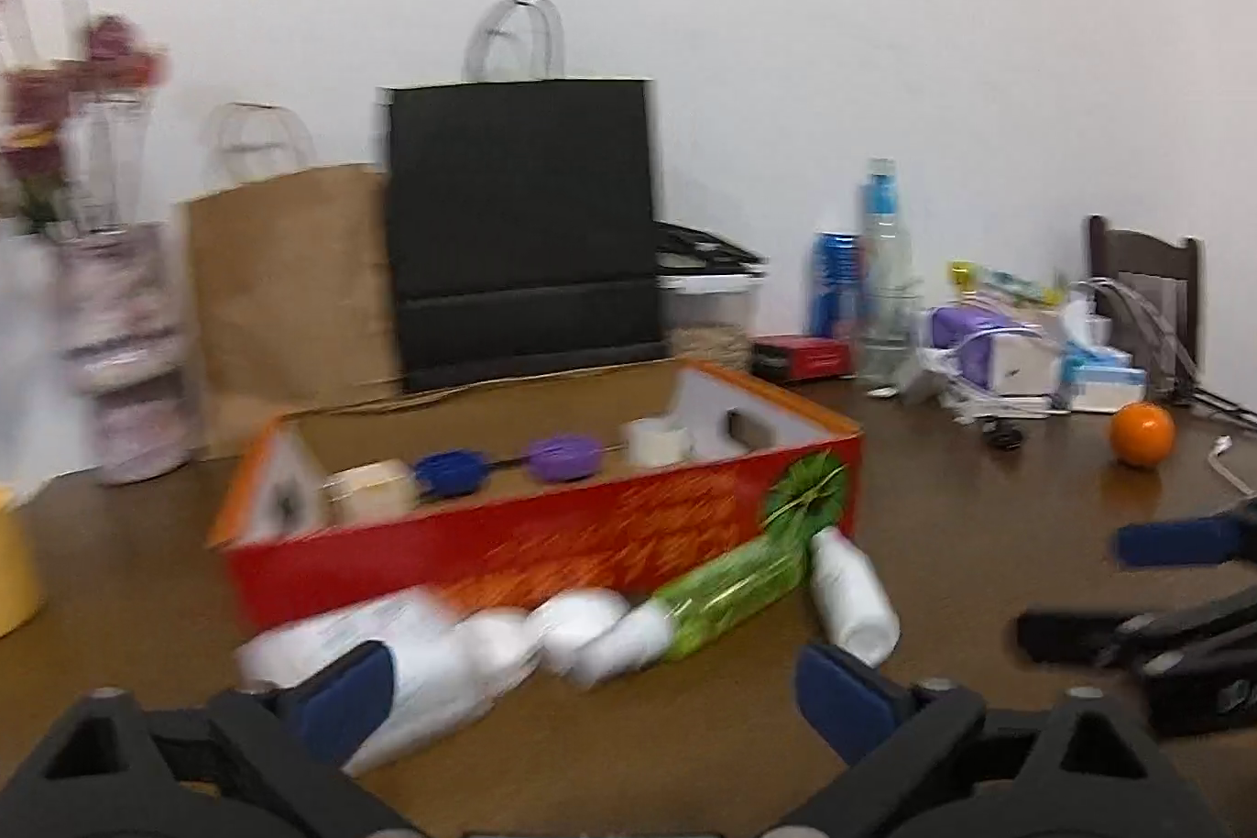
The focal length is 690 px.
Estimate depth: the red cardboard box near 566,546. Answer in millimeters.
About 314 mm.

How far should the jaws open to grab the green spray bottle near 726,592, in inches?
About 1.3 in.

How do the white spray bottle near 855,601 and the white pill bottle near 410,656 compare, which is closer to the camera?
The white pill bottle.

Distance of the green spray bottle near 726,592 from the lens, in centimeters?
About 30.2 cm.

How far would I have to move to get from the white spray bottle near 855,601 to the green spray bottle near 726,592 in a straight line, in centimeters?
About 5.8 cm.

